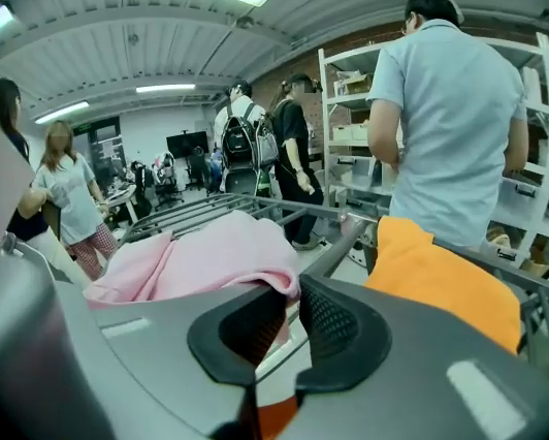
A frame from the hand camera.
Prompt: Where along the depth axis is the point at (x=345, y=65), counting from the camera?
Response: Somewhere near 101.3 cm.

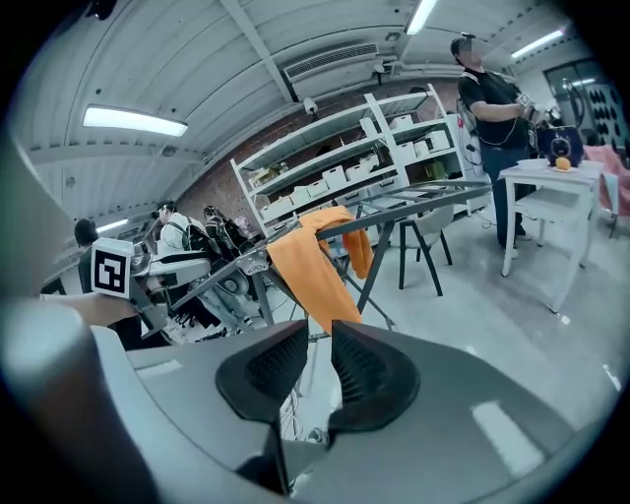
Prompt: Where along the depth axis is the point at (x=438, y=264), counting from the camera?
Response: Somewhere near 121.5 cm.

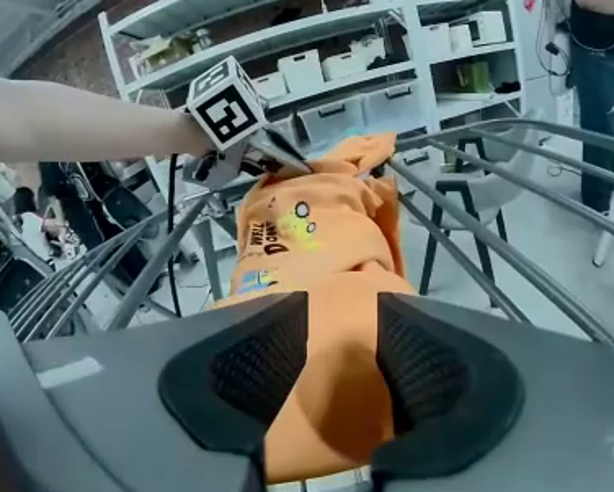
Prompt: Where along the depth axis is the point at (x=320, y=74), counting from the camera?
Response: Somewhere near 124.4 cm.

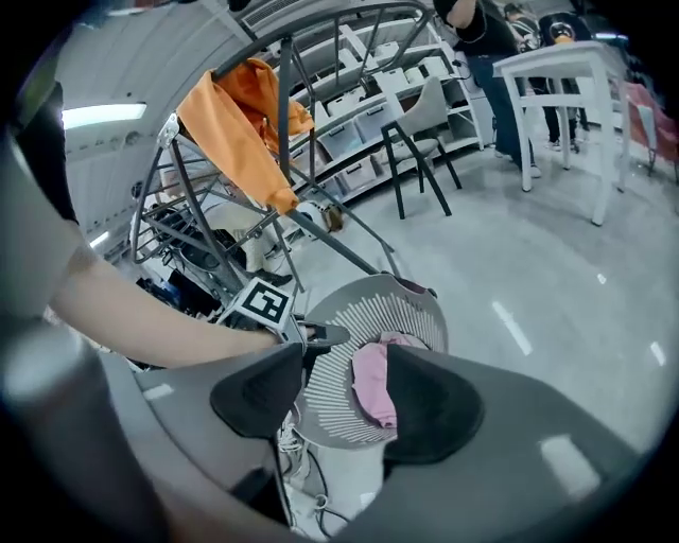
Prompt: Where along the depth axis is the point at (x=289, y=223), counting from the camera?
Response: Somewhere near 202.9 cm.

